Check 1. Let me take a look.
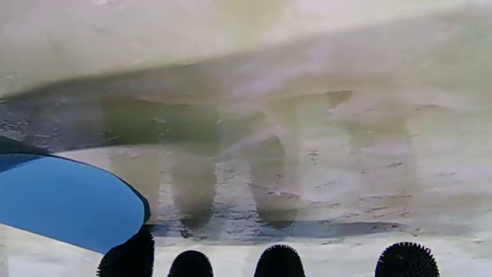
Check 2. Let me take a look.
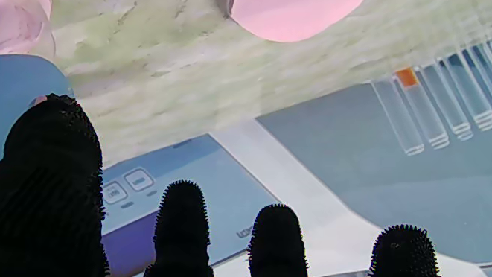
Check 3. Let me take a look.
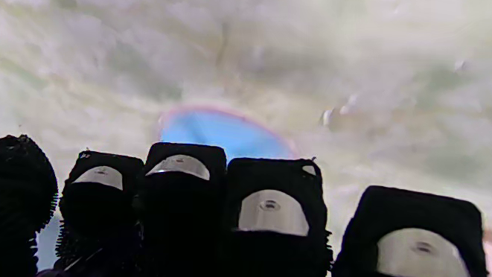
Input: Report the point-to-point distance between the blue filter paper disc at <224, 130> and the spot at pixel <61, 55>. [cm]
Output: 9.7 cm
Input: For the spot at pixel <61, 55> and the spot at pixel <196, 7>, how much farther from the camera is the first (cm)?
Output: 4.6 cm
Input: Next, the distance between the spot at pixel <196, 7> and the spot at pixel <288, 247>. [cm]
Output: 11.4 cm
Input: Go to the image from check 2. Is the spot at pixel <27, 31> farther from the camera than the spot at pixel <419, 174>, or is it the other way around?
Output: the spot at pixel <419, 174>
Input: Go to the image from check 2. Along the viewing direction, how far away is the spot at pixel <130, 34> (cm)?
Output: 16.8 cm
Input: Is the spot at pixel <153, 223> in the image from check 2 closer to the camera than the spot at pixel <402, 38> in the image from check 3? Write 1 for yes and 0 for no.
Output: 0
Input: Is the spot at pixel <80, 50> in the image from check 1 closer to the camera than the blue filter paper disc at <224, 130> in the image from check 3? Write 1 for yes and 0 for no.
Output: 1
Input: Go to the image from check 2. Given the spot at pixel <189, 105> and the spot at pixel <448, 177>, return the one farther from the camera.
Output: the spot at pixel <448, 177>
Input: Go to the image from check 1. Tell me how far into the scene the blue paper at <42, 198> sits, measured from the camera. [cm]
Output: 11.5 cm
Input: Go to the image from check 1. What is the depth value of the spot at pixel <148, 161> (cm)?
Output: 10.6 cm
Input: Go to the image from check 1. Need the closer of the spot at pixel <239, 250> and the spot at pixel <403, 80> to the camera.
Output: the spot at pixel <403, 80>
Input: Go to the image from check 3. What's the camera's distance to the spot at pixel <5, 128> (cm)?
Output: 30.9 cm
